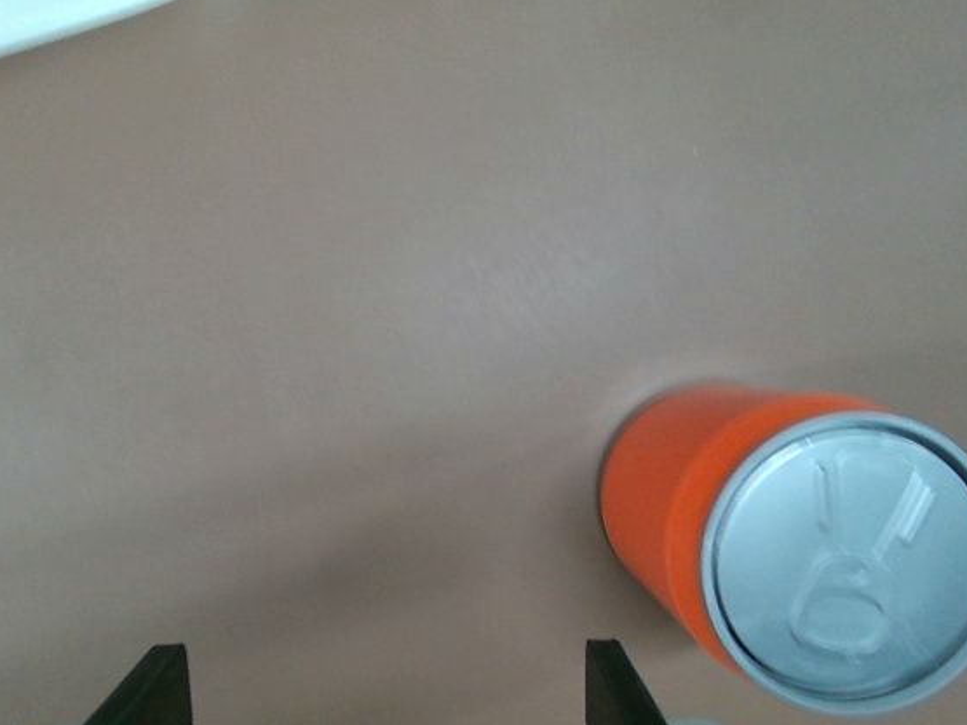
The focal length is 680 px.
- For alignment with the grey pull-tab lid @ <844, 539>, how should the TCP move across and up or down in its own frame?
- Right 235 mm, down 35 mm
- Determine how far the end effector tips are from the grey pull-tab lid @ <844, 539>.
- About 306 mm
